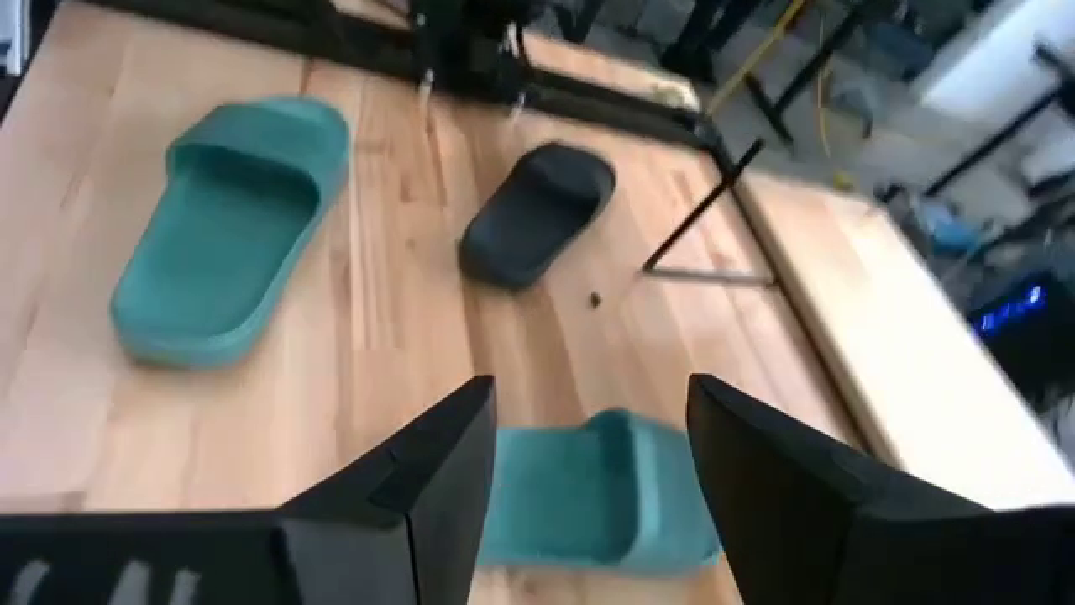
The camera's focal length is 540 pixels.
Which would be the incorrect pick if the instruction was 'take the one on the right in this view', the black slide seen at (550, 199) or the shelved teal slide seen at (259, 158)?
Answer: the shelved teal slide
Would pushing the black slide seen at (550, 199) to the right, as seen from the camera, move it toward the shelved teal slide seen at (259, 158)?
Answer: no
